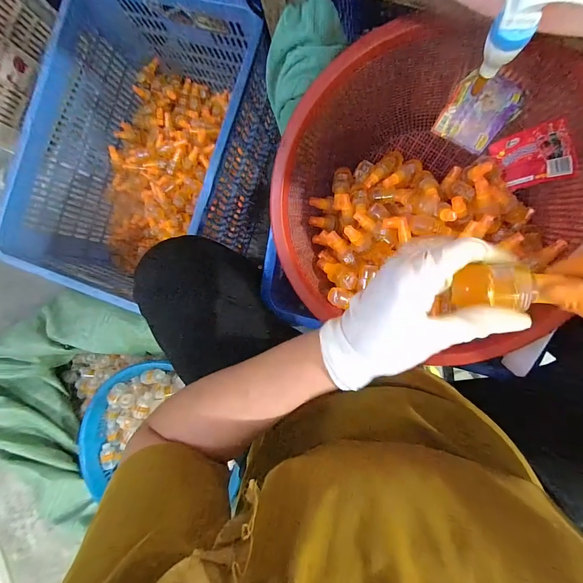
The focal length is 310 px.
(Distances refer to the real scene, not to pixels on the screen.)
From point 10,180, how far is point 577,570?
950mm

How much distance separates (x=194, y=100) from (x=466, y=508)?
1.00 meters

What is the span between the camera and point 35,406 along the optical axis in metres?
0.84

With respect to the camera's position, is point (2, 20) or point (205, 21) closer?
point (205, 21)

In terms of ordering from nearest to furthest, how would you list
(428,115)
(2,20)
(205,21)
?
(428,115) < (205,21) < (2,20)

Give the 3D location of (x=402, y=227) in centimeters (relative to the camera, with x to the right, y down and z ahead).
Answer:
(16.8, -9.8, 45.6)

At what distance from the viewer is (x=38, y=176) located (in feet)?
2.27

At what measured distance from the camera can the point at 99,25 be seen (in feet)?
2.26

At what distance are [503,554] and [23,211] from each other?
93.3cm

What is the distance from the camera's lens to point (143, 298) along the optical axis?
1.458ft

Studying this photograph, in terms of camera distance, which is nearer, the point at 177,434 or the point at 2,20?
the point at 177,434

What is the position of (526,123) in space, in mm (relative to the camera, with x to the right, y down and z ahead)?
(334, -238, 419)

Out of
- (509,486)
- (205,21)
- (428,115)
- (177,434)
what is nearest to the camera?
(509,486)

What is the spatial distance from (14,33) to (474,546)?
128.6 cm

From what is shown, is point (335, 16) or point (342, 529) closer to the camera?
point (342, 529)

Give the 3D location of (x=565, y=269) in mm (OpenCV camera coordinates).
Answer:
(165, -14, 180)

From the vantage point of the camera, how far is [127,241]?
2.989 feet

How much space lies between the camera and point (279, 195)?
1.495 ft

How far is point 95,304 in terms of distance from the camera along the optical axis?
2.529 feet

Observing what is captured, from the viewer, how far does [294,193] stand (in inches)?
18.68

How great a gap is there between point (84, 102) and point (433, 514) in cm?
96.3

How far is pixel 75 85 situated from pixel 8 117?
32.8cm

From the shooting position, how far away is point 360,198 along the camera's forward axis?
504 millimetres
